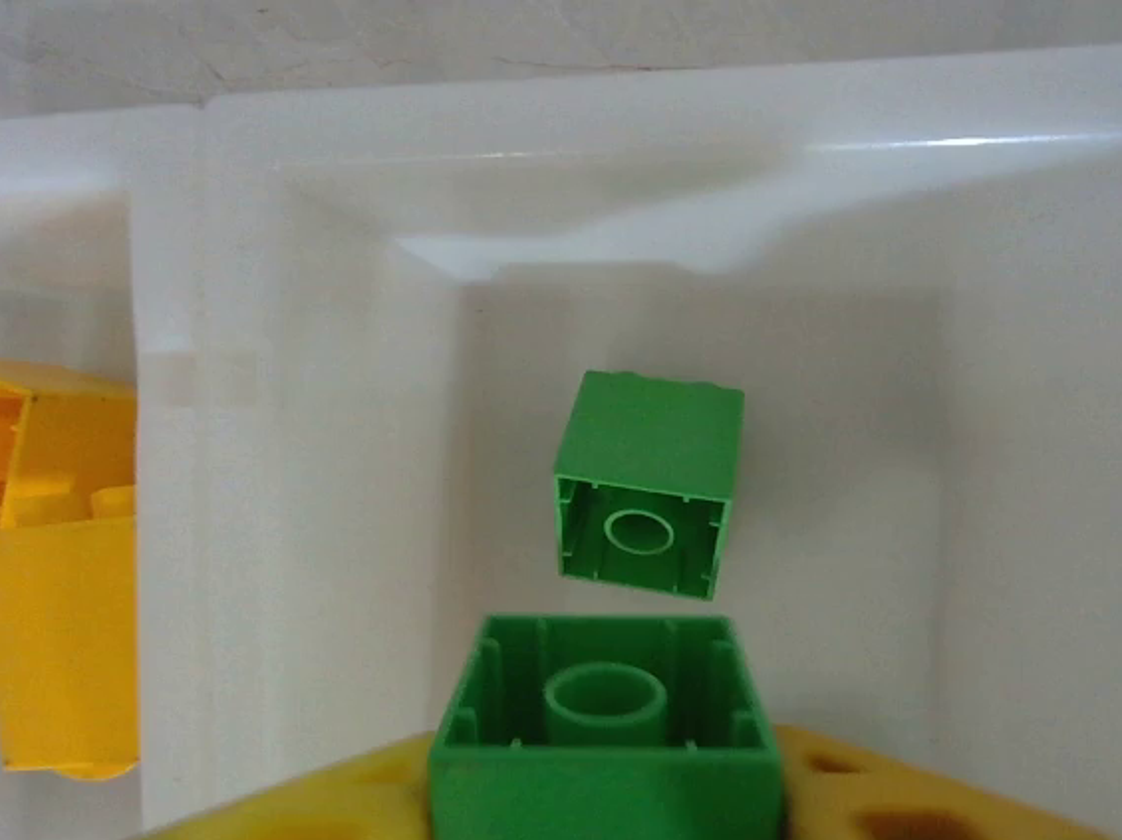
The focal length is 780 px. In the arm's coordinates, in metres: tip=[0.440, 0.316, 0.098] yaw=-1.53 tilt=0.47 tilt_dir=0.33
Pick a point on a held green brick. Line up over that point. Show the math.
Held green brick: pixel (606, 795)
Where the gripper would land: (604, 773)
Gap right in the picture: about 0.003 m
Gap up in the picture: about 0.008 m (as if seen from straight overhead; perspective puts the point's pixel below the landing spot)
Picture right, in the arm's axes = (cos(yaw), sin(yaw)) = (cos(-1.53), sin(-1.53)) = (0.041, -0.999)
Picture up, in the arm's axes = (-sin(yaw), cos(yaw)) = (0.999, 0.041)
Move = gap right * picture right + gap up * picture up = 0.003 * (0.041, -0.999) + 0.008 * (0.999, 0.041) = (0.008, -0.003) m
New position = tip + move = (0.440, 0.316) + (0.008, -0.003) = (0.448, 0.313) m
Distance to move = sqrt(0.008^2 + (-0.003)^2) = 0.009 m
Lined up before the move (within 0.02 m)? 0.009 < 0.02, so yes
